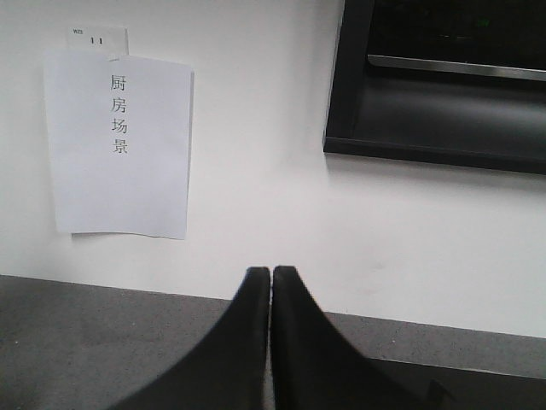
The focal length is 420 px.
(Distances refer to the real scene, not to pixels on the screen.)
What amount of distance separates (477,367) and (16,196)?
0.79 metres

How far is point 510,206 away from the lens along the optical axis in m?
0.67

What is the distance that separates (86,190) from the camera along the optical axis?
69.1cm

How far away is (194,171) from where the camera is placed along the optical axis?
68.7 centimetres

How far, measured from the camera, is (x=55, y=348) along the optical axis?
2.040ft

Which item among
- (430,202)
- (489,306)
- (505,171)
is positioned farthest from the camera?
(489,306)

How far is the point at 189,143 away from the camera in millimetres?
669

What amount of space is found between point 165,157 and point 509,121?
503 mm

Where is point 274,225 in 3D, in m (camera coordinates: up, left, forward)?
(-0.048, 0.009, 0.711)

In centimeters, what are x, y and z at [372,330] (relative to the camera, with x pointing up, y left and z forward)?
(-22.2, -15.3, 71.5)

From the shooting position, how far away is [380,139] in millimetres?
597

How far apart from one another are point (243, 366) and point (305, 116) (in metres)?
0.60

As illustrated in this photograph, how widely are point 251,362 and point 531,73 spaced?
60.6cm

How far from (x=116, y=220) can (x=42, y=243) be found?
151 mm

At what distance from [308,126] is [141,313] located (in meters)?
0.41

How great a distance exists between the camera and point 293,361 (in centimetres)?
7.3

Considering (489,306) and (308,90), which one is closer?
(308,90)

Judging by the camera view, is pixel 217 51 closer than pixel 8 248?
Yes

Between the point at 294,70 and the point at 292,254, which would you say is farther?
the point at 292,254

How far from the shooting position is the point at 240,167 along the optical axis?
68.0 cm

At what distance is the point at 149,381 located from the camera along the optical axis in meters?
0.58

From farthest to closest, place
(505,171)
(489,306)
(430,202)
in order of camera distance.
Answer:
1. (489,306)
2. (430,202)
3. (505,171)

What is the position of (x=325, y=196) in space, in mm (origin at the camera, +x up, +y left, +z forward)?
(1, -74, 686)
